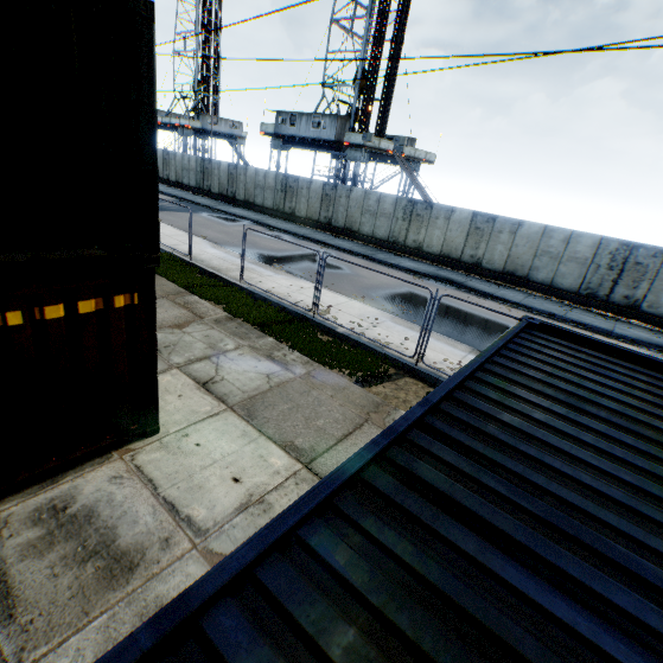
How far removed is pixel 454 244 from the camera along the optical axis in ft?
73.9

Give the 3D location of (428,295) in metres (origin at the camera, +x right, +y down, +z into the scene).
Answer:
(4.42, -1.65, 17.64)

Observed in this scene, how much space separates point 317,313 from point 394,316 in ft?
10.4

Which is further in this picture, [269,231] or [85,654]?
[269,231]

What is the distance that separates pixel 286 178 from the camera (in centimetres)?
2921

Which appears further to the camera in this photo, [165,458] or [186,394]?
[186,394]

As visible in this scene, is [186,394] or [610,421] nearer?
[610,421]

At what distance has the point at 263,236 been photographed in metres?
24.0

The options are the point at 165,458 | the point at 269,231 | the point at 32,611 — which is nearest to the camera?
the point at 32,611

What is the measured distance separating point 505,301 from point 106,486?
59.1 feet

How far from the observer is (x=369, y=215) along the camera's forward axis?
25.5 meters

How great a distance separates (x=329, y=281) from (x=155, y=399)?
11879 millimetres

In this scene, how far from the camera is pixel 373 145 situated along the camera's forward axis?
101 ft

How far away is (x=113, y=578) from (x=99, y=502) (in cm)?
118

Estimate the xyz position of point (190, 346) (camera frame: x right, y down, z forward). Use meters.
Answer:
(-3.56, 0.38, 9.38)

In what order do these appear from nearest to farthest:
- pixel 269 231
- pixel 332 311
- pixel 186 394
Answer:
pixel 186 394
pixel 332 311
pixel 269 231

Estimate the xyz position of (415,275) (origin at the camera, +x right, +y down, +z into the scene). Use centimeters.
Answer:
(452, -305, 2081)

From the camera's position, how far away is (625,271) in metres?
18.1

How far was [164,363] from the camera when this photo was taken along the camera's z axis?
335 inches

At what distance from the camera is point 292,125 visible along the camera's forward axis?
3219cm

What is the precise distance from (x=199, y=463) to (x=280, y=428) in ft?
5.33

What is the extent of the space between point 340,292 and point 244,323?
18.2ft

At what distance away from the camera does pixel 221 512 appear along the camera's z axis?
5.30 metres
